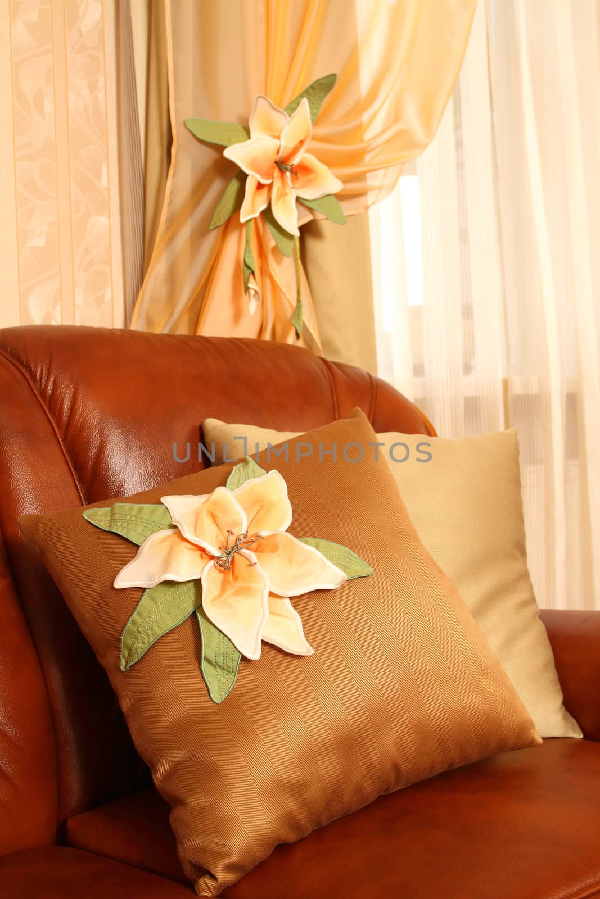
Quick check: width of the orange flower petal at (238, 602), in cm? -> 6.1 cm.
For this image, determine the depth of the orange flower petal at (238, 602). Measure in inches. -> 44.1 in.
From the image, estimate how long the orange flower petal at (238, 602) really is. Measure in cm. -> 9.5 cm.
